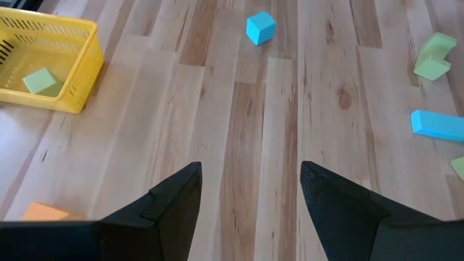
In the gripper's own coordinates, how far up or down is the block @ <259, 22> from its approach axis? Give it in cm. up: 8.9
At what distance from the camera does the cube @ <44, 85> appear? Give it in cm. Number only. 28.1
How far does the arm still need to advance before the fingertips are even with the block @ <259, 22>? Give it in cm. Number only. 27.4
